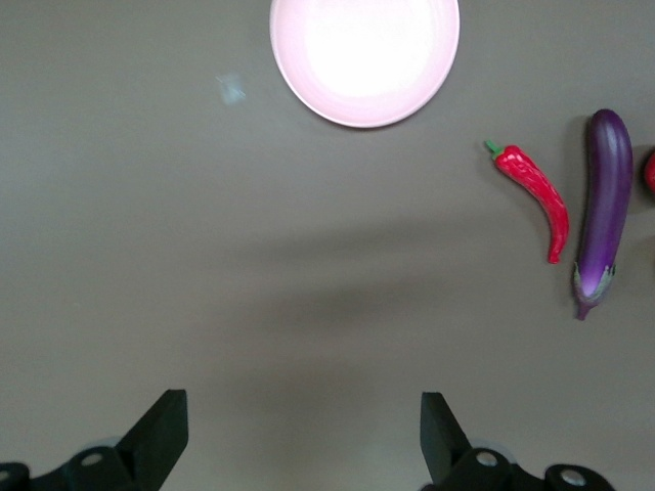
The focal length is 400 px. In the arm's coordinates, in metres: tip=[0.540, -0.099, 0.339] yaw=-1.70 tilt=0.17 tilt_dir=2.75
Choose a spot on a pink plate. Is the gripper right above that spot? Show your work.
Pink plate: pixel (364, 57)
Spot straight below the gripper: (334, 232)
Offset right in the image ≈ 0.038 m
Offset up in the image ≈ 0.199 m
Image right, in the arm's axes = (cos(yaw), sin(yaw)) = (cos(-1.70), sin(-1.70)) = (-0.129, -0.992)
Image up, in the arm's axes = (-sin(yaw), cos(yaw)) = (0.992, -0.129)
Move = offset right * image right + offset up * image up = 0.038 * (-0.129, -0.992) + 0.199 * (0.992, -0.129) = (0.193, -0.063) m
Goal = tip + move = (0.540, -0.099) + (0.193, -0.063) = (0.733, -0.162) m
Length of the move = sqrt(0.193^2 + (-0.063)^2) = 0.203 m
Lined up (within 0.02 m)? 0.203 >= 0.02, so no
